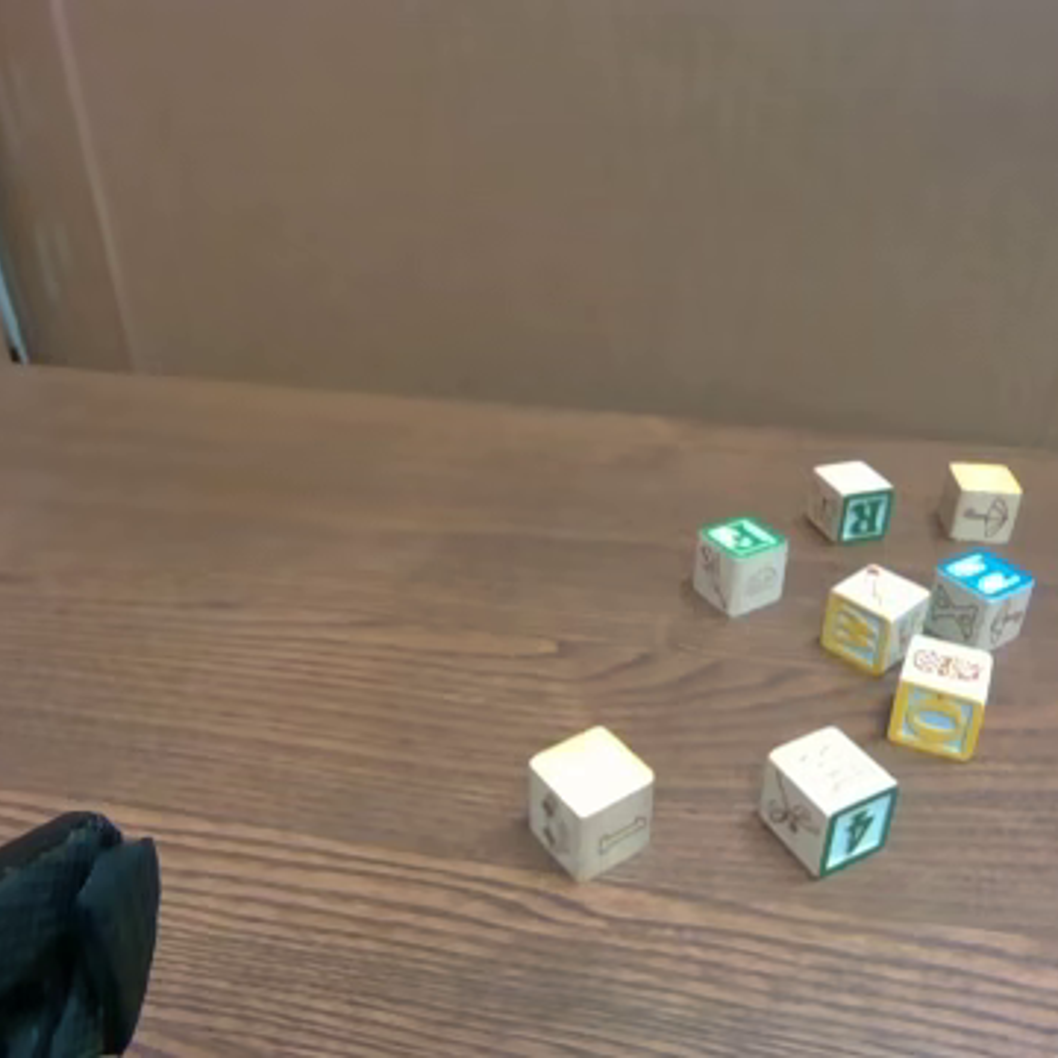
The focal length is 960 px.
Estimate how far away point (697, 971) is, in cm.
27.3
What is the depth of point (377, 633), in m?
0.412
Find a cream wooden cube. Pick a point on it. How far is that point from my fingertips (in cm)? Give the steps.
Where the fingertips would meet: pixel (578, 869), depth ≈ 9.5 cm
Cream wooden cube: pixel (589, 777), depth ≈ 29.6 cm
Forward = object depth - fingertip depth = 29.6 - 9.5 = 20.1 cm
Right of the fingertips ≈ 0.1 cm
Down from the fingertips ≈ 4.3 cm
Total distance = sqrt(forward^2 + right^2 + down^2) = sqrt(20.1^2 + 0.1^2 + 4.3^2) = 20.6 cm
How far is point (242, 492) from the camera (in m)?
0.523
